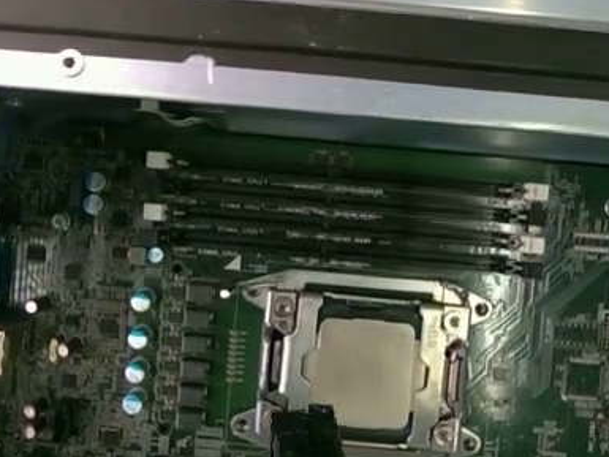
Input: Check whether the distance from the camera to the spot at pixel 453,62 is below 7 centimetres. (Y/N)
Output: N
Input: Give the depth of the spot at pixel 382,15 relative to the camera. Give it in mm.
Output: ~107 millimetres
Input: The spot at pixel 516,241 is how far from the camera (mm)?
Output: ~254 millimetres
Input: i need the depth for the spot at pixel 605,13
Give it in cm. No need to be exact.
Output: ~29 centimetres
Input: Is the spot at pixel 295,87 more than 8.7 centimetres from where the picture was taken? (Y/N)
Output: Y
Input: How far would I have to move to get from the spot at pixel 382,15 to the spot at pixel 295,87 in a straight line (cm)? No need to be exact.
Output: ~2 centimetres
